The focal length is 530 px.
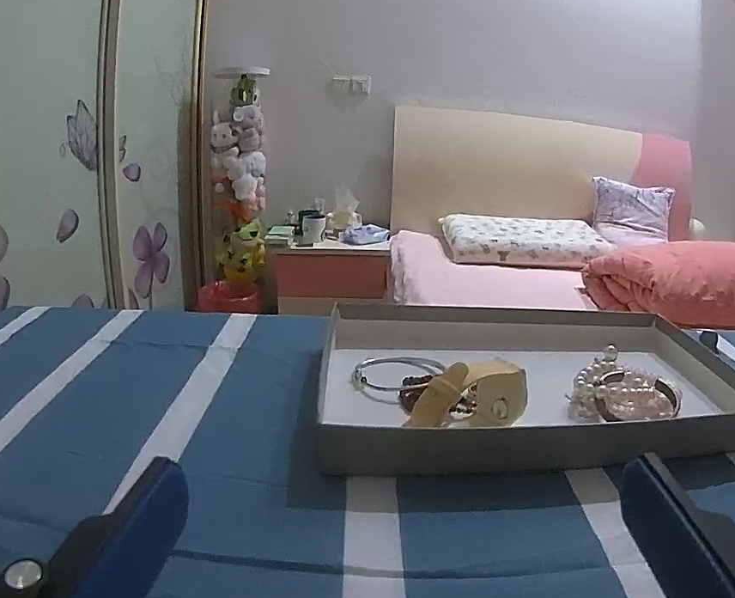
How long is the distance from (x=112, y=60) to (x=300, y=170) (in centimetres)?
108.2

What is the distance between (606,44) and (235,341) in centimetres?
240.2

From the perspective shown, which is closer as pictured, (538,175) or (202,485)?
(202,485)

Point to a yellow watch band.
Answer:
(487, 397)

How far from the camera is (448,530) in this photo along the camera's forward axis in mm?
247

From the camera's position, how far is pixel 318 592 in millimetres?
206

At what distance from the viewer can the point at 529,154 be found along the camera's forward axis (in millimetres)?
2206

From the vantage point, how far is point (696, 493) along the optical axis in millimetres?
258

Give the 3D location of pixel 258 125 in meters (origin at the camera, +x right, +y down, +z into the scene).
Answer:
(-0.456, -0.713, 2.060)

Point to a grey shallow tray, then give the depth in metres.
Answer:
(544, 434), 0.280 metres

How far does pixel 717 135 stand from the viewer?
7.262 ft

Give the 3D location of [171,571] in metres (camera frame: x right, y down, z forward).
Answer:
(-0.093, 0.125, 0.209)

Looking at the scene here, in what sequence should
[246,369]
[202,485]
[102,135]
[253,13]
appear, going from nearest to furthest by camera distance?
[202,485] → [246,369] → [102,135] → [253,13]

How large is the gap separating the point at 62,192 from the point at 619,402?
54.09 inches

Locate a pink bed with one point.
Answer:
(571, 281)

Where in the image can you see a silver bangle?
[396, 371]

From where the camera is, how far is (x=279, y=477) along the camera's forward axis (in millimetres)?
286

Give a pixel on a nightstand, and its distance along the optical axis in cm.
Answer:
(331, 266), 207.2 cm

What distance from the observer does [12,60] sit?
904 mm

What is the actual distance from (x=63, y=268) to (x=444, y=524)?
4.379ft

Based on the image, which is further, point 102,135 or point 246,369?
point 102,135

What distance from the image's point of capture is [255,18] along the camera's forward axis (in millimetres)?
2088
